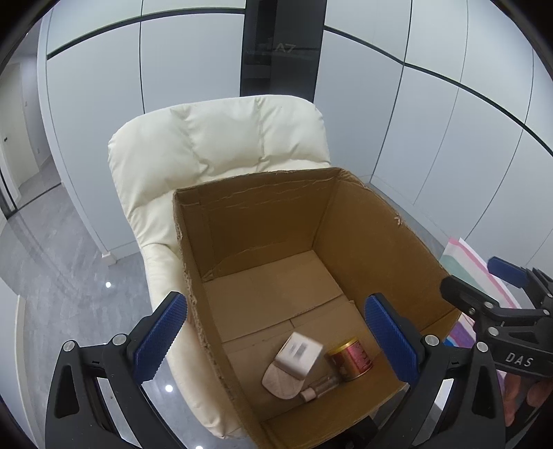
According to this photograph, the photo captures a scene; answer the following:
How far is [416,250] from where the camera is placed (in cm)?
24.4

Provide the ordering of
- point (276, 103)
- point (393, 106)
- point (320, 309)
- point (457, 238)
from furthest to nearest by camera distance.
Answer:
point (393, 106) → point (457, 238) → point (276, 103) → point (320, 309)

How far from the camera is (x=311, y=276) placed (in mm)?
437

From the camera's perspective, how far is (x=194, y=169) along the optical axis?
0.400 m

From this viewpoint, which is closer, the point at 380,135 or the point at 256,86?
the point at 256,86

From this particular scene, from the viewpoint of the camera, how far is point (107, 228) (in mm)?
756

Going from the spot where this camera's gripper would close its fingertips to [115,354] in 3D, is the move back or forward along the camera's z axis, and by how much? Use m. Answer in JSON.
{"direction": "back", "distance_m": 0.079}

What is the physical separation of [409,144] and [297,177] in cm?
133.7

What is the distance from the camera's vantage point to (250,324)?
13.78 inches

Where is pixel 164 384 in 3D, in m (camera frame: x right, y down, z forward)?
(-0.404, 0.552, 0.553)

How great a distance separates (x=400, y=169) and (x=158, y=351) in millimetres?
1656

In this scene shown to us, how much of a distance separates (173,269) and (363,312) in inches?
14.04

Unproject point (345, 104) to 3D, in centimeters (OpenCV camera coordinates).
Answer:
(38.8, -70.9, 96.2)

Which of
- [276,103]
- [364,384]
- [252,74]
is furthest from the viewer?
[252,74]

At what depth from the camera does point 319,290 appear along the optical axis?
16.30 inches

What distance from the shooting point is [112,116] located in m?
0.492

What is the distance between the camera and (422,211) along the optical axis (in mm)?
1245

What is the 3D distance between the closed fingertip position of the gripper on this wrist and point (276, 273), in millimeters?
308

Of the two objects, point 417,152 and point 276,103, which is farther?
point 417,152

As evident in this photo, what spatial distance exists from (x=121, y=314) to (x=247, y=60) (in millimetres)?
1170

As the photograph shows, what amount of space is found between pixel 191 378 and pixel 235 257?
0.818 feet

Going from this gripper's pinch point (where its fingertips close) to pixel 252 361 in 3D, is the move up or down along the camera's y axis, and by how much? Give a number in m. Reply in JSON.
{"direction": "down", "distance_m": 0.175}

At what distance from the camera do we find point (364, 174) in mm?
1509

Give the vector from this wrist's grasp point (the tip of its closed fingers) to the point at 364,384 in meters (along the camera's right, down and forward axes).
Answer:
(0.114, 0.158, 0.072)

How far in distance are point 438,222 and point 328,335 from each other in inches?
52.49

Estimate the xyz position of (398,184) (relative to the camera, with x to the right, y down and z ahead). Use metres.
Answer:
(0.929, -0.368, 1.368)

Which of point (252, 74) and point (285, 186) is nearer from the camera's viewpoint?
point (285, 186)
